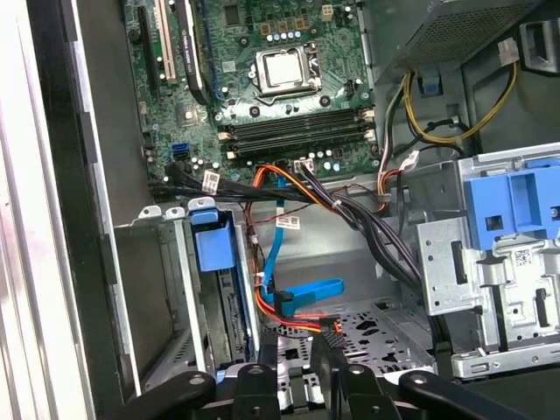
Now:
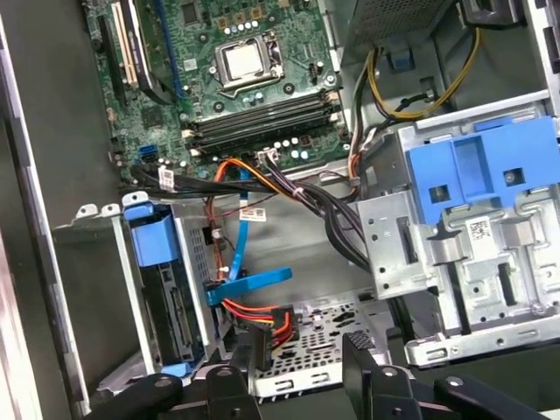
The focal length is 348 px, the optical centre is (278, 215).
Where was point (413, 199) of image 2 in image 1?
[467, 225]
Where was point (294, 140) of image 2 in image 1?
[328, 152]
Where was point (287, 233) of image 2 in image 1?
[310, 240]
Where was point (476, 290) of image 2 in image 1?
[515, 311]
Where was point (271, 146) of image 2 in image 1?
[306, 156]
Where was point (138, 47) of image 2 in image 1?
[191, 47]
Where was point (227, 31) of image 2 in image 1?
[269, 37]
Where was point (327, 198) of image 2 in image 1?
[366, 213]
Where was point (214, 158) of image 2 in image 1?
[248, 163]
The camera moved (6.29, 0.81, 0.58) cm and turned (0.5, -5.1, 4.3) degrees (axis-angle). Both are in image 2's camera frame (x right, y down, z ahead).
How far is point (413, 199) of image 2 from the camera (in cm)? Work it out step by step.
Same point in image 1: (467, 225)
Lens distortion: small
Corrected for the turn = (467, 225) rotated by (-0.5, 5.1, -4.3) degrees = (510, 212)
Parallax in x = 510 - 413 = 97 px
Pixels from centre = 510 - 278 = 232 px
Depth = (focal length * move right - pixels from centre * move ahead) / parallax = (348 * 6.29 - 232 * 0.58) / 97 = (2188.92 - 134.56) / 97 = 2054.36 / 97 = 21.2 cm
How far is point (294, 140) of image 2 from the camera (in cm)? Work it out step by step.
Same point in image 1: (328, 152)
Lens distortion: small
Corrected for the turn = (328, 152) rotated by (-0.5, 5.1, -4.3) degrees = (355, 149)
Parallax in x = 355 - 294 = 61 px
Pixels from centre = 355 - 278 = 77 px
Depth = (focal length * move right - pixels from centre * move ahead) / parallax = (348 * 6.29 - 77 * 0.58) / 61 = (2188.92 - 44.66) / 61 = 2144.26 / 61 = 35.2 cm
